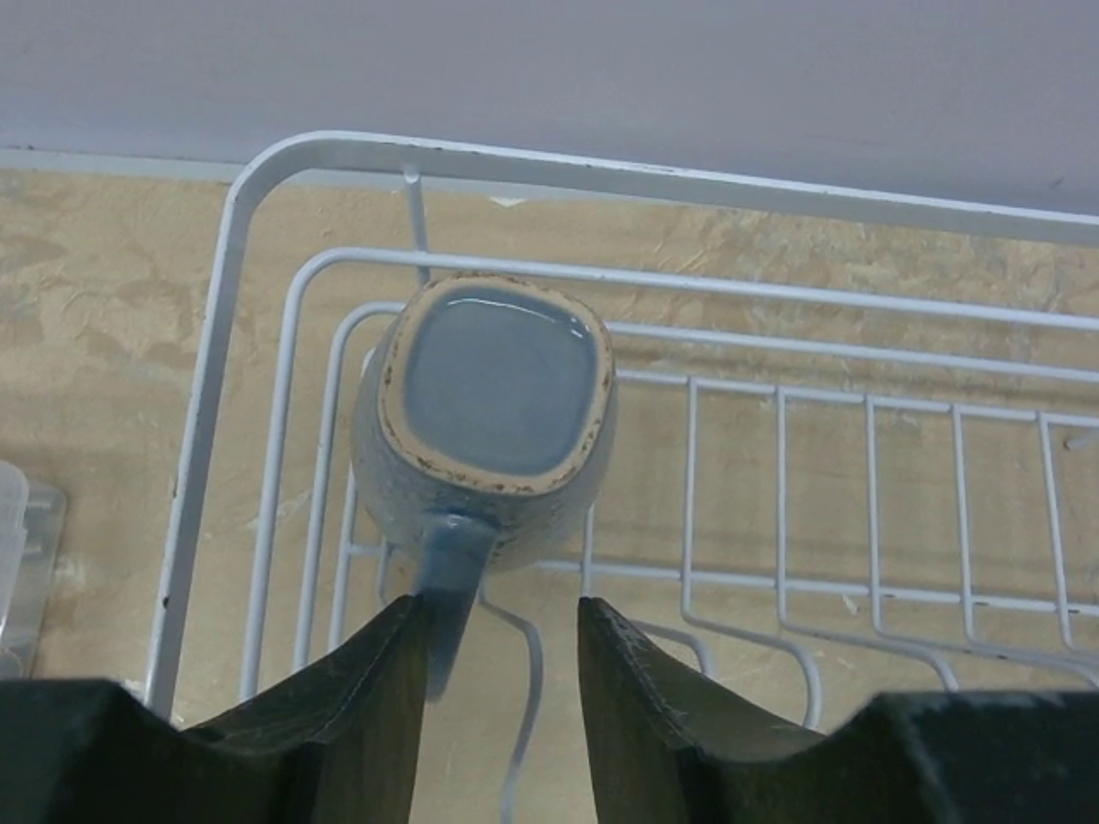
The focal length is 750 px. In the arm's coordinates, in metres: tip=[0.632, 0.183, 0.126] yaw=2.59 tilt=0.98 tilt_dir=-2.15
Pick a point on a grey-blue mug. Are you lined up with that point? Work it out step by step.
Grey-blue mug: at (486, 393)
Spot straight below the gripper: (490, 608)
Offset right in the image ≈ -0.003 m
Offset up in the image ≈ 0.038 m
Image right, in the arm's axes = (cos(yaw), sin(yaw)) = (cos(2.59), sin(2.59)) = (-0.852, 0.524)
Image up, in the arm's axes = (-sin(yaw), cos(yaw)) = (-0.524, -0.852)
Move = offset right * image right + offset up * image up = -0.003 * (-0.852, 0.524) + 0.038 * (-0.524, -0.852) = (-0.017, -0.034) m
New position = tip + move = (0.632, 0.183) + (-0.017, -0.034) = (0.615, 0.149) m
Distance to move = sqrt((-0.017)^2 + (-0.034)^2) = 0.038 m
Lined up (within 0.02 m)? 0.038 >= 0.02, so no
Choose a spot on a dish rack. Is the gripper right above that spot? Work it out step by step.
Dish rack: at (1084, 416)
Spot straight below the gripper: (490, 608)
Offset right in the image ≈ 0.216 m
Offset up in the image ≈ 0.066 m
Image right, in the arm's axes = (cos(yaw), sin(yaw)) = (cos(2.59), sin(2.59)) = (-0.852, 0.524)
Image up, in the arm's axes = (-sin(yaw), cos(yaw)) = (-0.524, -0.852)
Move = offset right * image right + offset up * image up = 0.216 * (-0.852, 0.524) + 0.066 * (-0.524, -0.852) = (-0.219, 0.057) m
New position = tip + move = (0.632, 0.183) + (-0.219, 0.057) = (0.413, 0.240) m
Distance to move = sqrt((-0.219)^2 + 0.057^2) = 0.226 m
Lined up (within 0.02 m)? 0.226 >= 0.02, so no
